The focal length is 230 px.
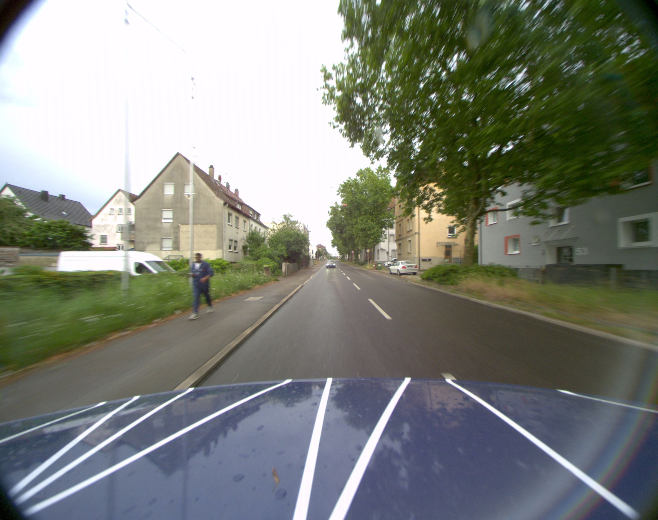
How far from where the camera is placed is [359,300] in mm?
9386

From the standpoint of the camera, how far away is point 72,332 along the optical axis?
14.5ft

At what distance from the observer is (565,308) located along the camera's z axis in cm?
539

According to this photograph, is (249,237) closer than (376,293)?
No

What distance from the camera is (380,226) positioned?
33.2 meters

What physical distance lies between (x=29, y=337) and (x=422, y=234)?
33.6 metres

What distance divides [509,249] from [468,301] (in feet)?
48.0

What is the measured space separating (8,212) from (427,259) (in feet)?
146

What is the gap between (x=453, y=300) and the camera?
880 centimetres

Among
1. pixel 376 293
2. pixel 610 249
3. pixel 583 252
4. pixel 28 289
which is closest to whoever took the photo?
pixel 28 289

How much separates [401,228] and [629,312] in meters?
35.8

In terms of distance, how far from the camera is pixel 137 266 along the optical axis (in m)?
14.1

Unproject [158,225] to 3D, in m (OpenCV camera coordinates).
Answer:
(-17.30, -3.74, 23.26)

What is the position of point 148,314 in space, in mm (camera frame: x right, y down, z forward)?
(-4350, 1246, 5516)

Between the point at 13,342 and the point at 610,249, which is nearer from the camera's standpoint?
the point at 13,342

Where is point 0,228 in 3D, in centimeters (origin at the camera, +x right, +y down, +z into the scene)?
(-2799, -285, 1960)

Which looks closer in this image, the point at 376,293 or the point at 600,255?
the point at 376,293

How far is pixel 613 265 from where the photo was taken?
11904 mm

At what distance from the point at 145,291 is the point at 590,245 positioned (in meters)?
21.2

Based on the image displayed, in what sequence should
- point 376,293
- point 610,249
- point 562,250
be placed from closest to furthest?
point 376,293, point 610,249, point 562,250

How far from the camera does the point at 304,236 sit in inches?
1077

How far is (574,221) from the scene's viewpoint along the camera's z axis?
45.2 ft

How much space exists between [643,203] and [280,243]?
2500cm
